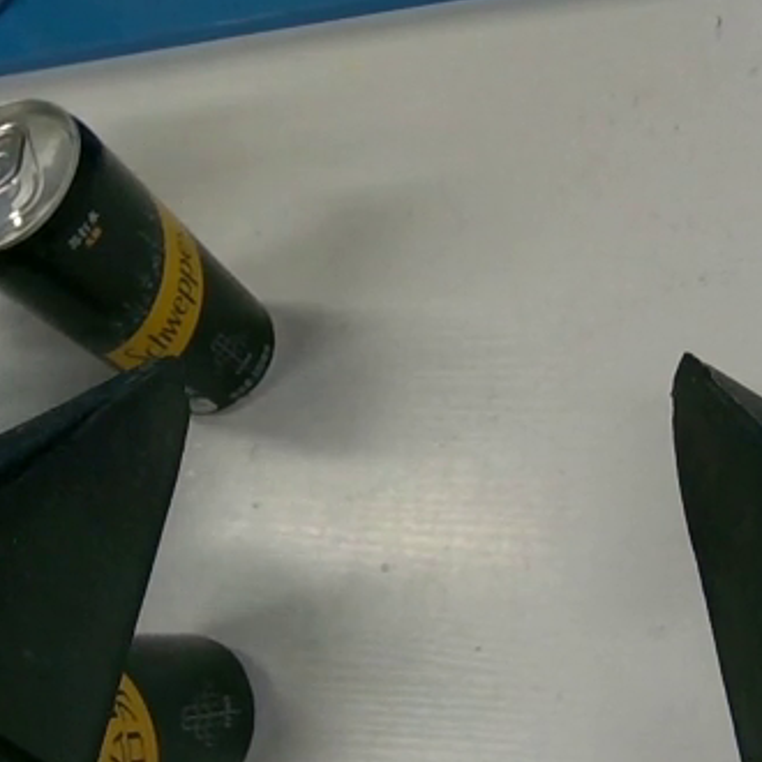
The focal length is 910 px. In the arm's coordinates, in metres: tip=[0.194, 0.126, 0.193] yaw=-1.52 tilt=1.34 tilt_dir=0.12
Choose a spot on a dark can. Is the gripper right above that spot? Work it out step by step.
Dark can: at (26, 197)
Going straight down, the gripper lands at: (596, 557)
Gap right in the picture: about -0.138 m
Gap up in the picture: about 0.083 m
Picture right, in the arm's axes = (cos(yaw), sin(yaw)) = (cos(-1.52), sin(-1.52)) = (0.051, -0.999)
Picture up, in the arm's axes = (-sin(yaw), cos(yaw)) = (0.999, 0.051)
Move = gap right * picture right + gap up * picture up = -0.138 * (0.051, -0.999) + 0.083 * (0.999, 0.051) = (0.076, 0.142) m
New position = tip + move = (0.194, 0.126) + (0.076, 0.142) = (0.270, 0.268) m
Distance to move = sqrt(0.076^2 + 0.142^2) = 0.161 m
Lined up (within 0.02 m)? 0.161 >= 0.02, so no
